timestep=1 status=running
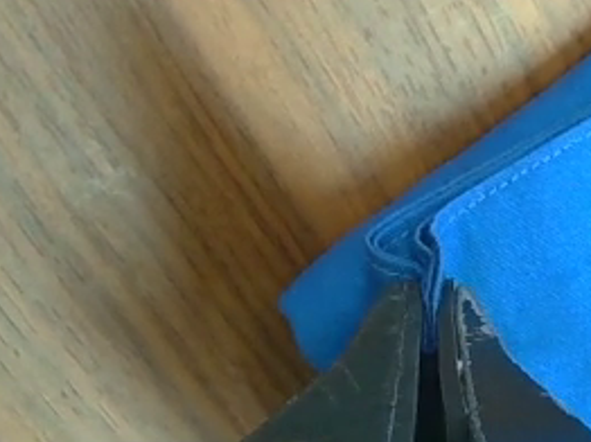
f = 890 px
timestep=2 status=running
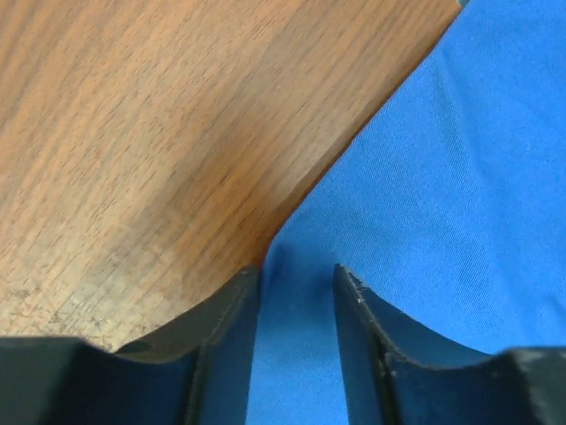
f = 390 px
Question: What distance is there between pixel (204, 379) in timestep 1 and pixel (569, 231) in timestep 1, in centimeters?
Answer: 7.9cm

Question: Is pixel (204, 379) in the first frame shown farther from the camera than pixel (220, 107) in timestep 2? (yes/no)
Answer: yes

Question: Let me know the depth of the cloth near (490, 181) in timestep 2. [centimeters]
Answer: 16.0cm

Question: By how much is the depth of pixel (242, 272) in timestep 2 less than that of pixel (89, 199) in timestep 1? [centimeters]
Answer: 3.5cm

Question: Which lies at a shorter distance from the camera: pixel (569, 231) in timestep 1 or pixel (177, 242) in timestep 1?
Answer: pixel (569, 231) in timestep 1

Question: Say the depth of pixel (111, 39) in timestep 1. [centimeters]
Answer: 16.2cm

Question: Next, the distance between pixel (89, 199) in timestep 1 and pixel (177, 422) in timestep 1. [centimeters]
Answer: 4.9cm

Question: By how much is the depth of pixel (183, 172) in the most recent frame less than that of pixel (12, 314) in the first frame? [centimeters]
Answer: 3.0cm

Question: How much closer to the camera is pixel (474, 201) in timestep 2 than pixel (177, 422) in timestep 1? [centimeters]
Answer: 2.5cm

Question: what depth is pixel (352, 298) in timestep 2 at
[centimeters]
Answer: 10.7cm

